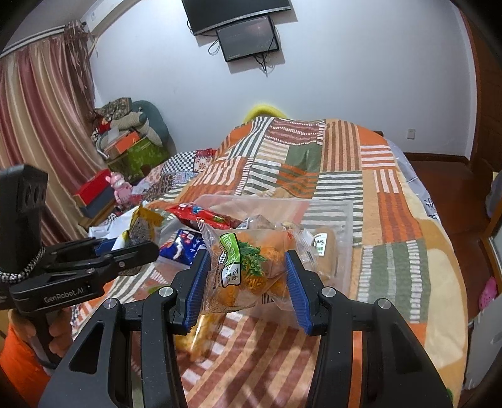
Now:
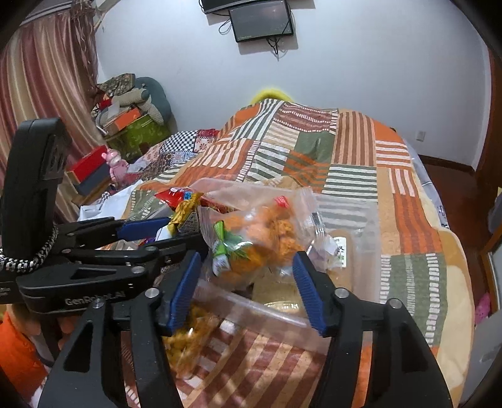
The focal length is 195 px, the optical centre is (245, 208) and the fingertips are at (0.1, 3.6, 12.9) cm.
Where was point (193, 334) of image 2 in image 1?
[203, 320]
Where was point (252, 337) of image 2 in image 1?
[253, 322]
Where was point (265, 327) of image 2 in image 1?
[264, 312]
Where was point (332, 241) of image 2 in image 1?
[314, 237]
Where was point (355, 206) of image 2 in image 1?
[342, 208]
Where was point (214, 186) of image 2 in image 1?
[215, 201]
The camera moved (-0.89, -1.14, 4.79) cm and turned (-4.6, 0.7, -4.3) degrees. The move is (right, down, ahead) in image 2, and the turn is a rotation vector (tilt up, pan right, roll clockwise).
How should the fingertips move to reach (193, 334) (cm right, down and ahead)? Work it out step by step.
Match in image 1: (203, 320)
Lens distortion: too large to triangulate
Depth by eye: about 14.6 cm
Right of the camera: about -4.7 cm
Down from the camera: about 11.5 cm
From the fingertips = (right, down, depth) - fingertips = (-4.7, 11.5, 14.6) - (0.1, 3.6, 12.9) = (-4.8, 7.9, 1.7) cm
Is that point where the fingertips would close? no
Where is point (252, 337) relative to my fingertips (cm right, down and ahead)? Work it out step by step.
Match in image 1: (253, 322)
Lens distortion: too large to triangulate
Depth by eye: about 16.1 cm
Right of the camera: about 0.7 cm
Down from the camera: about 12.7 cm
From the fingertips = (right, down, depth) - fingertips = (0.7, 12.7, 16.1) - (0.1, 3.6, 12.9) = (0.6, 9.1, 3.2) cm
Is that point where the fingertips would close? no
